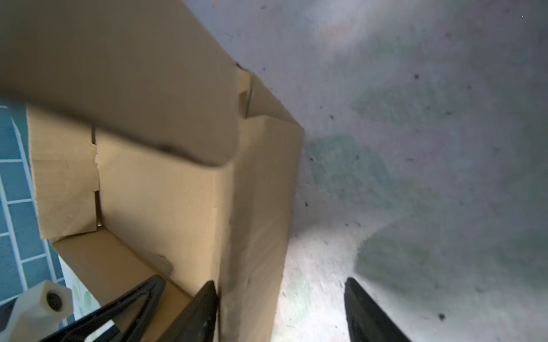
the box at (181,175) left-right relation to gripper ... left
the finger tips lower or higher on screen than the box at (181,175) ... lower
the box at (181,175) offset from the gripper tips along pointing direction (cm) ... 9
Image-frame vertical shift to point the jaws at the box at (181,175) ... up
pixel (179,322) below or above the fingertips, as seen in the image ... below
